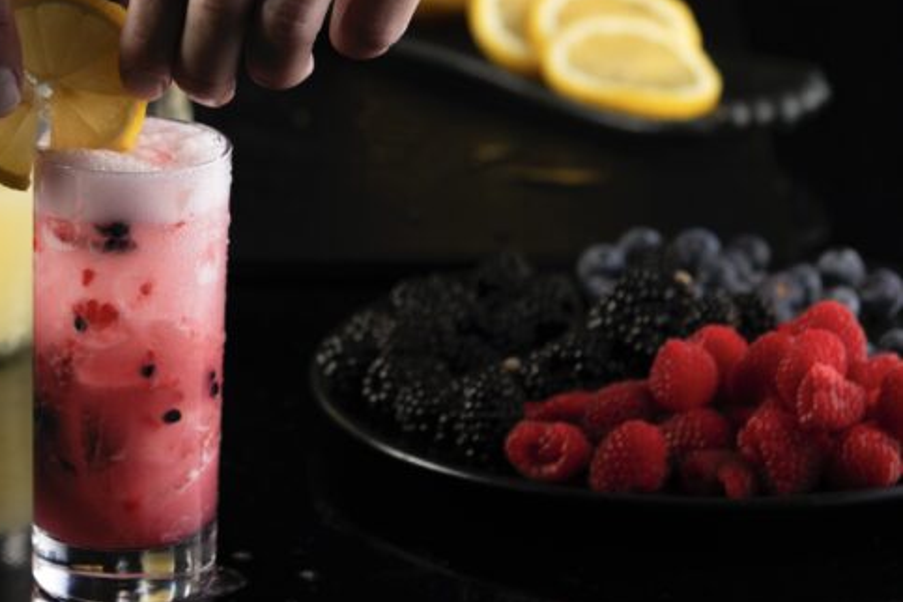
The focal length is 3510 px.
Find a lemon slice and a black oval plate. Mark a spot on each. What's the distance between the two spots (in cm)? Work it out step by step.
Lemon slice: pixel (64, 83), depth ≈ 105.9 cm
Black oval plate: pixel (733, 114), depth ≈ 157.9 cm
Difference in the image plane ≈ 29.3 cm
Depth difference = 157.9 − 105.9 = 52.0 cm
Straight-line distance = √(difference in the image plane² + depth difference²) = √(29.3² + 52.0²) = 59.7 cm
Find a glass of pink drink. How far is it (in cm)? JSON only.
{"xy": [128, 367], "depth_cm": 105.5}
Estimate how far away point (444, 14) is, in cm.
173.9
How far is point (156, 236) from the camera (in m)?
1.046
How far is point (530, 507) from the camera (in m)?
1.107
